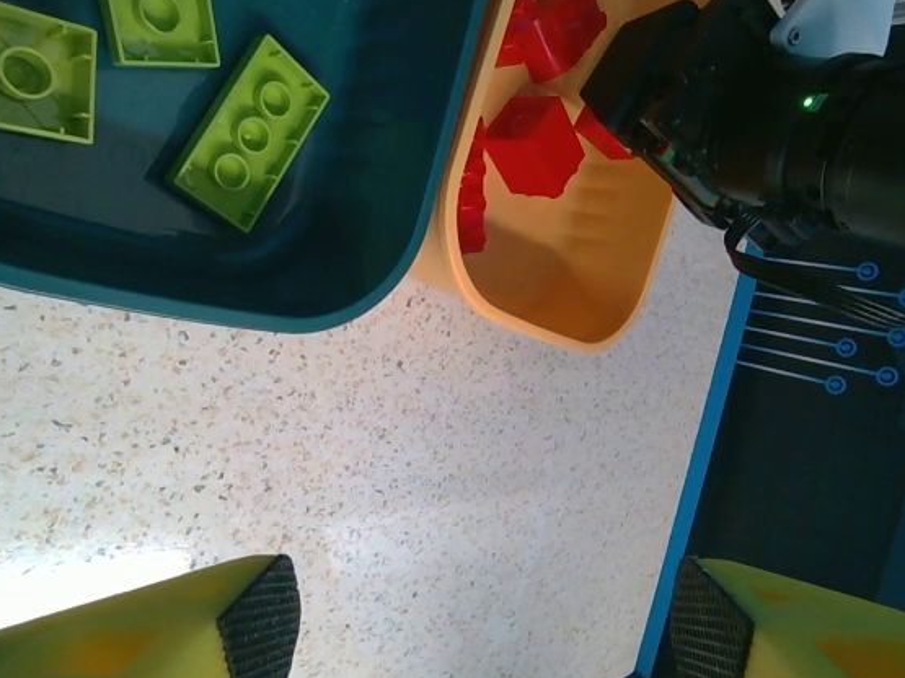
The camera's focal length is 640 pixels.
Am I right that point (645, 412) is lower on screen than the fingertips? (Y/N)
N.

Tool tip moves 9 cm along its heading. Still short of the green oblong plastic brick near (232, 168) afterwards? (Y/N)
Y.

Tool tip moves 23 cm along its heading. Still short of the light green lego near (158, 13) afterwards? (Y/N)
N.

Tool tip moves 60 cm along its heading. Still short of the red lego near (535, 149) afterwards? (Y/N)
N.

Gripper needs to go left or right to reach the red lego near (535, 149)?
Right.

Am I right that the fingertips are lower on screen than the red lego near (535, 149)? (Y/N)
Y.

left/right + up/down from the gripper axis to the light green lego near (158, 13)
Left by 10.5 cm, up by 7.9 cm.

